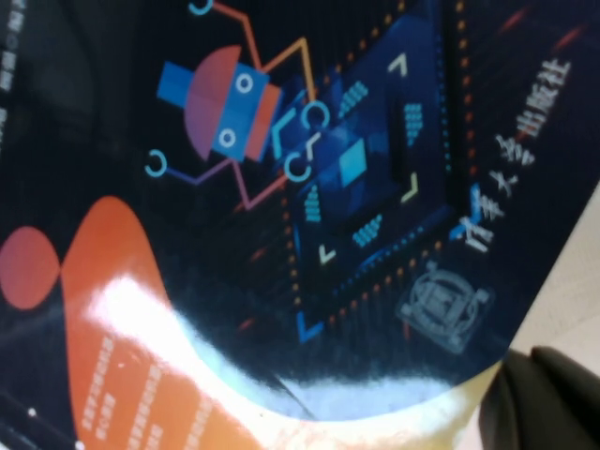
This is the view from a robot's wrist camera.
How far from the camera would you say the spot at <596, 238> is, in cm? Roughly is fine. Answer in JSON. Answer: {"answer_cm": 13}
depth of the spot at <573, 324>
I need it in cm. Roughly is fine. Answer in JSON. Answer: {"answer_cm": 13}
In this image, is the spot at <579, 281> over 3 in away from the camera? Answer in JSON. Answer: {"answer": true}
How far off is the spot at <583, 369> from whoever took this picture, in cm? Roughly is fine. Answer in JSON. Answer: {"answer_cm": 10}
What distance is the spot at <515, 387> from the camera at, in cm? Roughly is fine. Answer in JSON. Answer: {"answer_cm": 10}
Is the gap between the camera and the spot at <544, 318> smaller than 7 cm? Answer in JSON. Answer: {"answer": false}
